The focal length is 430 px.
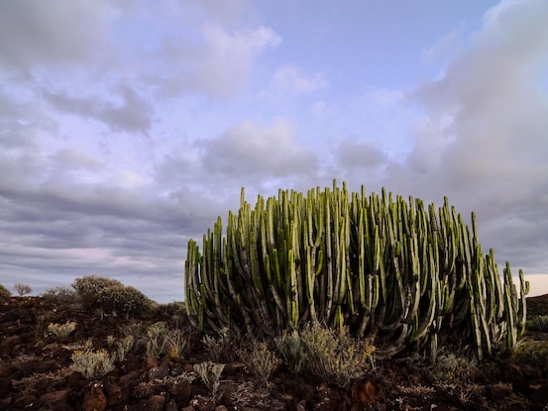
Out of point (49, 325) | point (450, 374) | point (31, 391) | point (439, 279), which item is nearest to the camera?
point (31, 391)

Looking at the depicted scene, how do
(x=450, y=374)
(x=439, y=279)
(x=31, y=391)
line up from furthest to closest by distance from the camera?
1. (x=439, y=279)
2. (x=450, y=374)
3. (x=31, y=391)

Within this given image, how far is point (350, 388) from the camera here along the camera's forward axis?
5.61 metres

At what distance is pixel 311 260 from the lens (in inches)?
282

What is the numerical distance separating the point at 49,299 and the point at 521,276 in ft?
42.8

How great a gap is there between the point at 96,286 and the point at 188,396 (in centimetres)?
1023

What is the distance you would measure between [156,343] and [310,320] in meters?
2.58

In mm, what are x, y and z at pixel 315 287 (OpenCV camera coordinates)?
(716, 1419, 7338)

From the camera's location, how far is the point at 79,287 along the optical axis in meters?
14.4

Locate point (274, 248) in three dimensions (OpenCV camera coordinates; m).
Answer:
(0.00, 0.75, 7.50)

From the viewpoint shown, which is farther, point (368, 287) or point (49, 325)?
point (49, 325)

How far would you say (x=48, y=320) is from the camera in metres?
9.92

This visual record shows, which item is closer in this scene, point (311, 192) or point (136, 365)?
point (136, 365)

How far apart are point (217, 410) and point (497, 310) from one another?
5.91 metres

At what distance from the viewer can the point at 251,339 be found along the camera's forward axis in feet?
24.9

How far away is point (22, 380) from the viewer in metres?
5.98

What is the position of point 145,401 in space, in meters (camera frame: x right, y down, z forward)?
(-1.52, 2.32, 5.03)

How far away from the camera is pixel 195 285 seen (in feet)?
27.6

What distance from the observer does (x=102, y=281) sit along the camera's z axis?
47.5 feet

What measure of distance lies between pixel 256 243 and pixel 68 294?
929 cm

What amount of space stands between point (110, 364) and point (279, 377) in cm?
242

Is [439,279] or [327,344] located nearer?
[327,344]

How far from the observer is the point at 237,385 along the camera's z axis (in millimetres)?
5626
